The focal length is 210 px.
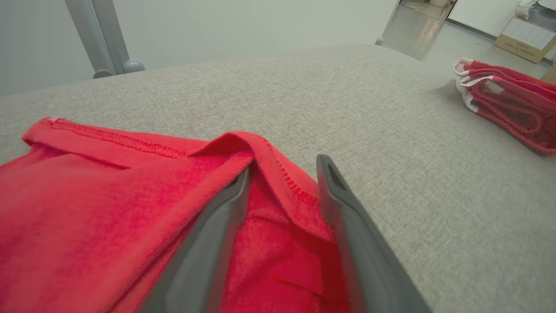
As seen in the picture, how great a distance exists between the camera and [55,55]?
0.361m

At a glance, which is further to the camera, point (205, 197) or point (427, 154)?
point (427, 154)

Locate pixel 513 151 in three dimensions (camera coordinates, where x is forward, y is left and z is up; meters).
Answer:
(0.204, -0.239, -0.002)

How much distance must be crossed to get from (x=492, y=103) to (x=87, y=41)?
0.642 metres

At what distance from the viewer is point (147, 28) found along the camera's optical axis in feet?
1.425

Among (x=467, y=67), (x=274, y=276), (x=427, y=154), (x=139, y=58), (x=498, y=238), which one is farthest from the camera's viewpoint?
(x=139, y=58)

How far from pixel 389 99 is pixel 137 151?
237 millimetres

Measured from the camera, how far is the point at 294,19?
62.7cm

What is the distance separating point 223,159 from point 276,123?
2.81 inches

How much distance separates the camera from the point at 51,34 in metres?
0.341

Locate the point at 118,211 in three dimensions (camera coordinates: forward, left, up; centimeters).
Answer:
(8.2, 6.3, -2.4)

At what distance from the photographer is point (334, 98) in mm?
212

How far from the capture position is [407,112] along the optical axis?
216mm

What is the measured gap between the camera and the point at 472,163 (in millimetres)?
176

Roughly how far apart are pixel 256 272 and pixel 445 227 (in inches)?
4.63

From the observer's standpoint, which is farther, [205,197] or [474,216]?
[474,216]

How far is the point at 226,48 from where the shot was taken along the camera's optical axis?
1.849 feet

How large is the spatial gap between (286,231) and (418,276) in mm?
70

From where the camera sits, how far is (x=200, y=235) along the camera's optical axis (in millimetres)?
66

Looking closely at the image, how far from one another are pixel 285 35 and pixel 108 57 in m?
0.462

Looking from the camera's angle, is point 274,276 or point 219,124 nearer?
point 274,276

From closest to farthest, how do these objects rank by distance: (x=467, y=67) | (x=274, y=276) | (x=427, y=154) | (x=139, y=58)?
(x=274, y=276) < (x=427, y=154) < (x=467, y=67) < (x=139, y=58)

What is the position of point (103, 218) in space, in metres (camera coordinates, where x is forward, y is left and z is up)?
(0.079, 0.067, -0.026)
